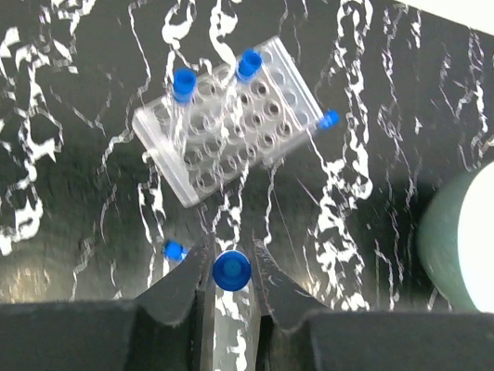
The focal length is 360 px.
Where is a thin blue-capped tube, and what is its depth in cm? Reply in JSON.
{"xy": [231, 271], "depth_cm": 12.3}
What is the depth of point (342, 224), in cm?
34.1
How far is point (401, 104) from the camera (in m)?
0.375
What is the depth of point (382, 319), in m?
0.034
